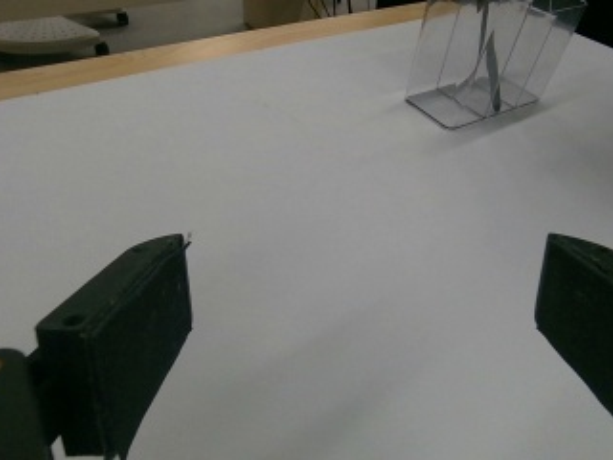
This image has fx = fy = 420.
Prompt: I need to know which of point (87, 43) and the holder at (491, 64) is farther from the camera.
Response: Point (87, 43)

